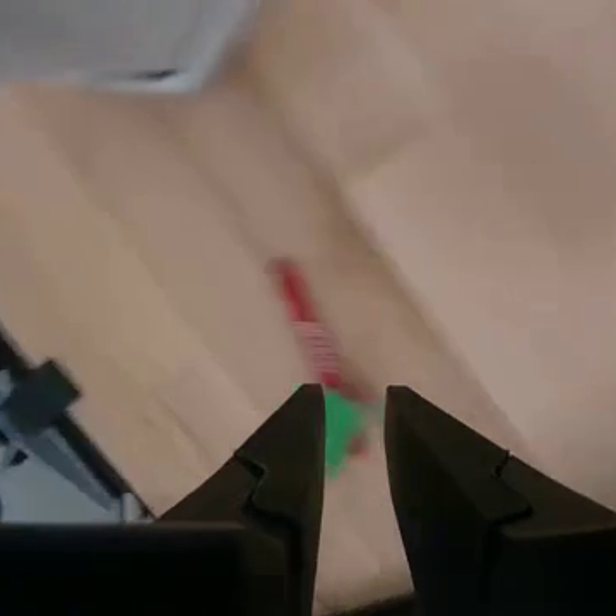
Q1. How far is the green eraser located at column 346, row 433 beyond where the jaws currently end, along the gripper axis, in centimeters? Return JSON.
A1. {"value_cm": 10.0}

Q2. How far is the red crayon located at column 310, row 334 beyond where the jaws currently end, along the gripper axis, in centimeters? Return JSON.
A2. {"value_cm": 10.4}

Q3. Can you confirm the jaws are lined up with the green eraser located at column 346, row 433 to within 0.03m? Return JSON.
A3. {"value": false}

